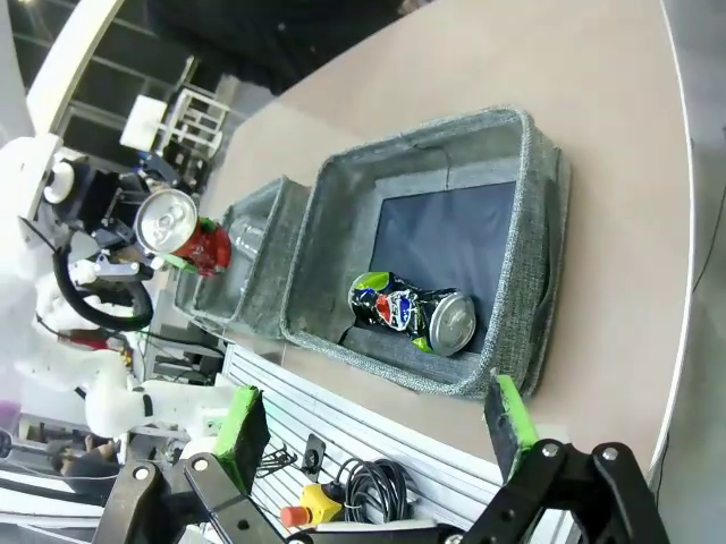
the basket @ (522, 227) depth value (centimeters): 26.1
camera range to the black can @ (408, 312) (centimeters): 36.3
measured distance pixel (387, 61) to pixel (457, 283) (centimeters): 41.2
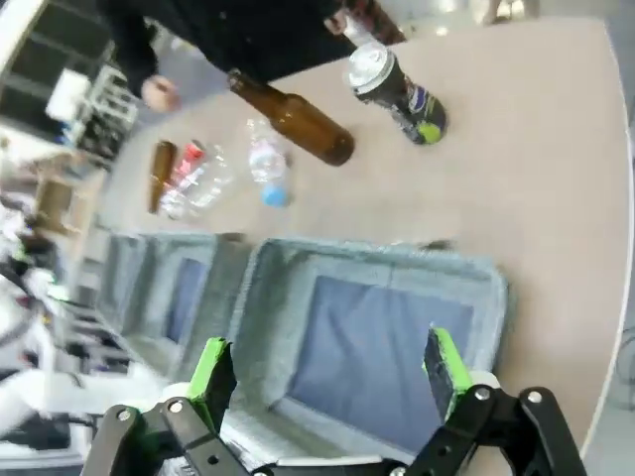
pixel (305, 225) depth value (centimeters): 50.1
camera range to the black can @ (397, 94) (centimeters): 32.7
measured distance pixel (491, 29) to the black can @ (397, 94) (centimeters): 19.9
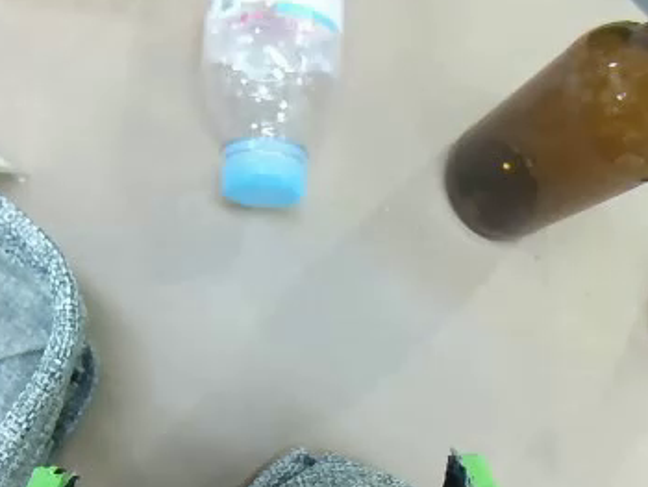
the brown bottle @ (611, 110) depth value (centimeters): 19.6
camera range to pixel (615, 276) (centimeters): 31.5
measured distance the small plastic bottle @ (276, 47) to the brown bottle @ (611, 110) (centimeters): 12.1
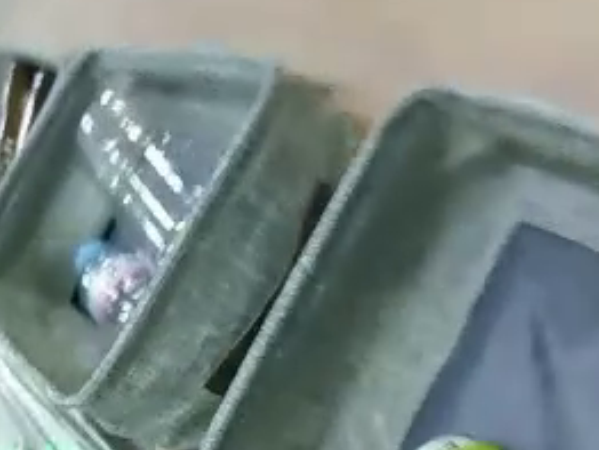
pixel (60, 272) depth value (centimeters): 66.0
camera range to pixel (296, 295) (centimeters): 37.1
measured distance pixel (499, 135) to pixel (558, 346) (centimeters): 9.6
